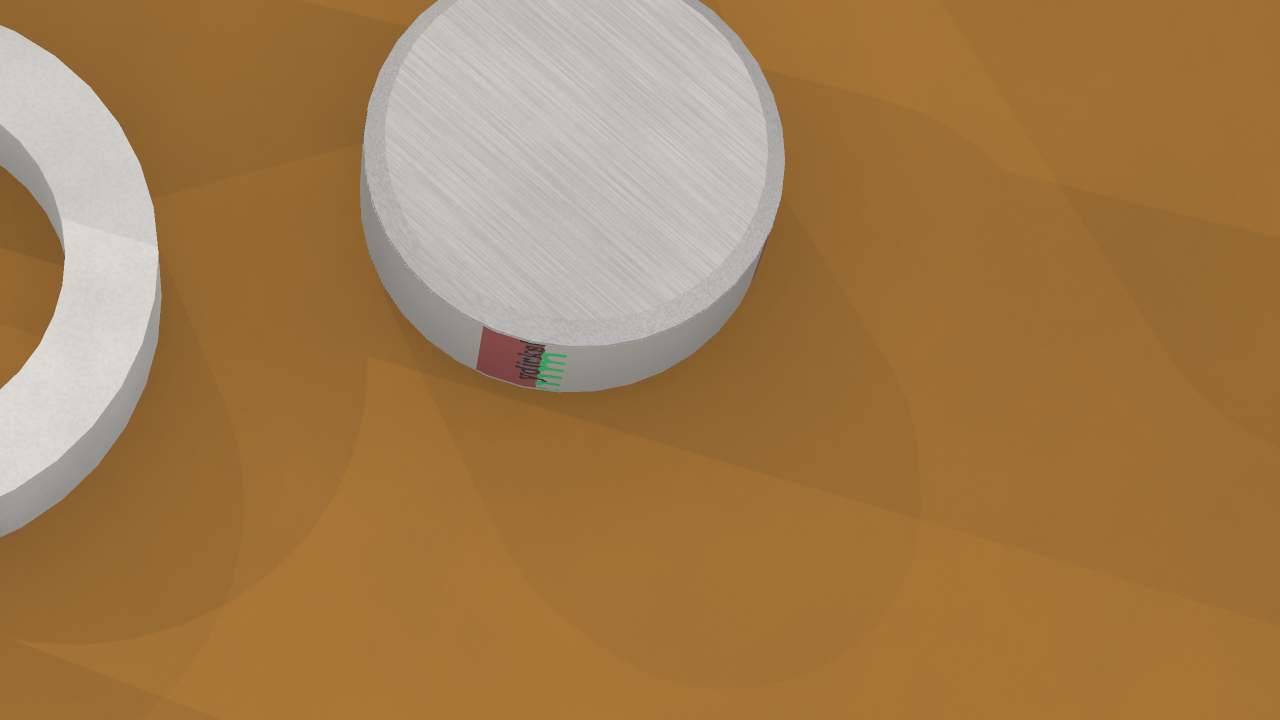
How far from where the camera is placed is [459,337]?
71.0 cm

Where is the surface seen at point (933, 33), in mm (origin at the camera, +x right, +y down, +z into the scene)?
(63, -70, 764)

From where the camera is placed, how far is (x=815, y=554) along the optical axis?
72.0 cm

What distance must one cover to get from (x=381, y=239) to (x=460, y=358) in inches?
1.20

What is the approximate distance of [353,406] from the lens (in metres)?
0.721

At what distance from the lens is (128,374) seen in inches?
27.35

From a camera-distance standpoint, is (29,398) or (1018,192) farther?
(1018,192)

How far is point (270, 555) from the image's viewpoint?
0.709 metres

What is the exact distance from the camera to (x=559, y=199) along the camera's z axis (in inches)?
27.70

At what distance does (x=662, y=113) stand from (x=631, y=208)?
2.2cm

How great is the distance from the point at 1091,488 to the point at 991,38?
103 millimetres

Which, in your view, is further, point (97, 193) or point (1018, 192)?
point (1018, 192)

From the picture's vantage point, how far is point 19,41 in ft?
2.348

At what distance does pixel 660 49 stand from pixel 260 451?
0.376 ft

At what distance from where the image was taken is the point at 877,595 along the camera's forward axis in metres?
0.719

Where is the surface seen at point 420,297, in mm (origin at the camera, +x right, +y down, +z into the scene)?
(-44, -12, 707)

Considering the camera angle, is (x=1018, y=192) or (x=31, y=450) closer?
(x=31, y=450)

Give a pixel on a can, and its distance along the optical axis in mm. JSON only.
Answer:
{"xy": [569, 184], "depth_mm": 705}
